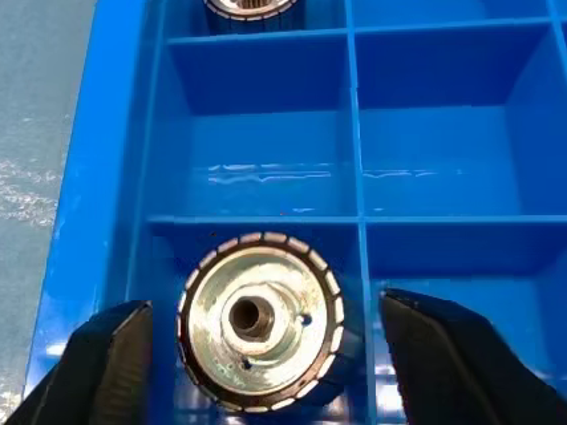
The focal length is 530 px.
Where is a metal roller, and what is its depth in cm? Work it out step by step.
Pixel: (264, 328)
Edge pixels: (252, 234), (279, 408)
Apparent span = sqrt((279 - 252)^2 + (408 - 234)^2) = 176 px
Real span ≈ 3.9 cm
Depth = focal length * real span / apparent span = 530 * 3.9 / 176 = 11.7 cm
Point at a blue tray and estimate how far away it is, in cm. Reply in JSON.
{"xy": [442, 136], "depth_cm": 16.2}
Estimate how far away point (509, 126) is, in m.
0.16
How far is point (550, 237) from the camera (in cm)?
11.9
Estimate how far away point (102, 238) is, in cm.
10.7
